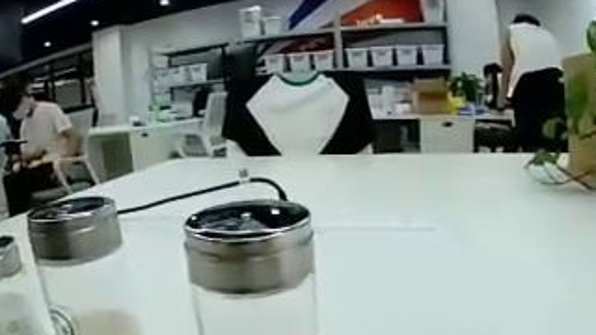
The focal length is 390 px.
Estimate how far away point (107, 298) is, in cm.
19.5
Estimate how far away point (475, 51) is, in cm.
418.6
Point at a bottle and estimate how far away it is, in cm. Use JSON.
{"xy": [256, 324], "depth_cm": 14.8}
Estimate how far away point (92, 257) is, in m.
0.189
